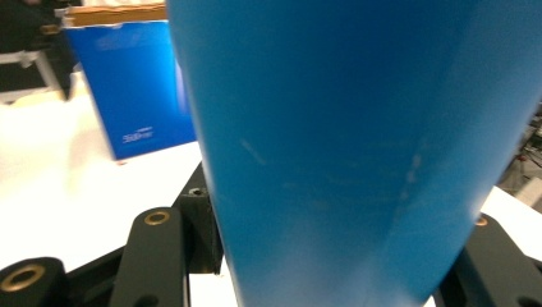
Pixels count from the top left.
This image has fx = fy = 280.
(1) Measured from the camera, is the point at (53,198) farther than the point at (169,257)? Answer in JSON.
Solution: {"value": true}
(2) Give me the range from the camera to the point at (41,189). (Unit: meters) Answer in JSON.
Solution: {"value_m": 0.314}
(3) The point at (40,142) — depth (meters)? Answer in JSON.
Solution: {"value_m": 0.379}
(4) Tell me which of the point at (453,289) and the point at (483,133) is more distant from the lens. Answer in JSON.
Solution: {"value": "point at (453,289)"}
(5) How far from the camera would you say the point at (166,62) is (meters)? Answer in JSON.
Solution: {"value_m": 0.319}
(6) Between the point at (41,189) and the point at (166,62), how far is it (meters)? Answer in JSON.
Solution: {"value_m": 0.204}
